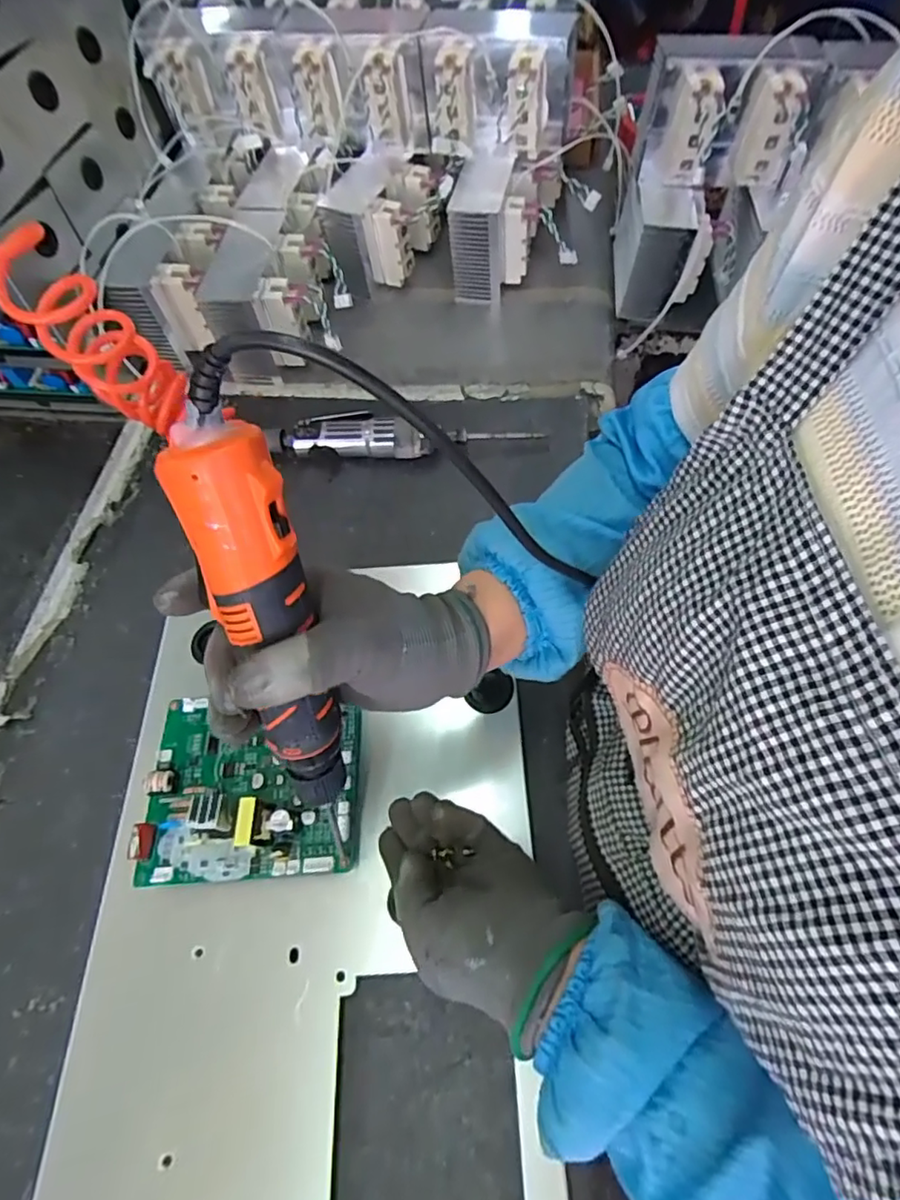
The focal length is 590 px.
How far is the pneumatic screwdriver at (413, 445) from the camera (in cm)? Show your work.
Edges: (265, 431), (538, 440)
Real size across the line of sight ≈ 29.6 cm
Size in pixels = √((538 - 265)² + (440 - 431)²) = 273 px
Depth = focal length × real size / size in pixels = 590 × 29.6 / 273 = 64.0 cm
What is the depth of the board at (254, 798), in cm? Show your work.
Edges: (133, 827), (360, 827)
Real size across the line of sight ≈ 16.3 cm
Size in pixels = 360 - 133 = 227 px
Depth = focal length × real size / size in pixels = 590 × 16.3 / 227 = 42.4 cm
